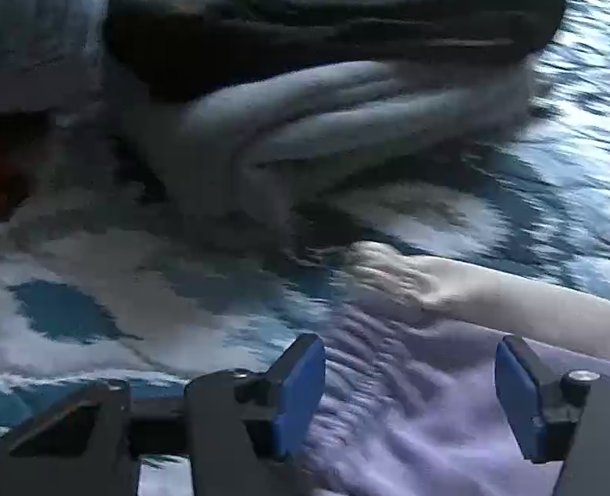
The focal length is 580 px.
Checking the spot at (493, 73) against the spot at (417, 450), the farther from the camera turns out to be the spot at (493, 73).
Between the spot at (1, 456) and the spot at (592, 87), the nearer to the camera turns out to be the spot at (1, 456).
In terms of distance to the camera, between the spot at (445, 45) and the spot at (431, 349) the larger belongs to the spot at (445, 45).
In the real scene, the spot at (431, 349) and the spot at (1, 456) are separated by 13.9 centimetres, point to point.
